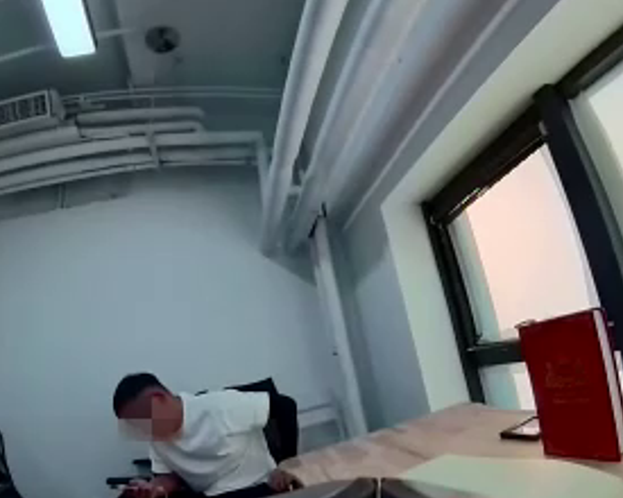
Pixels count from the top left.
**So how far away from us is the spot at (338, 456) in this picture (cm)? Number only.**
95.3

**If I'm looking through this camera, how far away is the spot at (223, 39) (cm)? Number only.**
232.5

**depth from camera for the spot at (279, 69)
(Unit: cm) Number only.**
265.0

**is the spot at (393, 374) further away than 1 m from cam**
Yes

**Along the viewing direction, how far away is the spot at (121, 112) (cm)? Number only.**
235.4

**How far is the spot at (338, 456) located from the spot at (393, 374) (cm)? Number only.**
95.0

